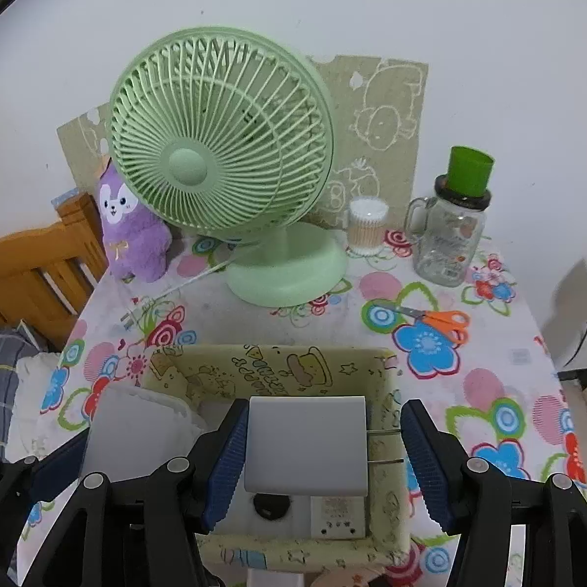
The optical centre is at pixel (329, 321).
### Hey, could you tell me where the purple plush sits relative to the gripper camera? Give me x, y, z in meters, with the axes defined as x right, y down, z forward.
-0.292, -0.135, 0.367

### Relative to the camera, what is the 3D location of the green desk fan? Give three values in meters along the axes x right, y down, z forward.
-0.080, -0.120, 0.197

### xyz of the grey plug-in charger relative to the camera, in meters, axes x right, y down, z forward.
-0.008, 0.041, 0.105

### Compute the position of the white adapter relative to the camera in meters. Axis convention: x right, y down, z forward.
0.008, 0.150, 0.210

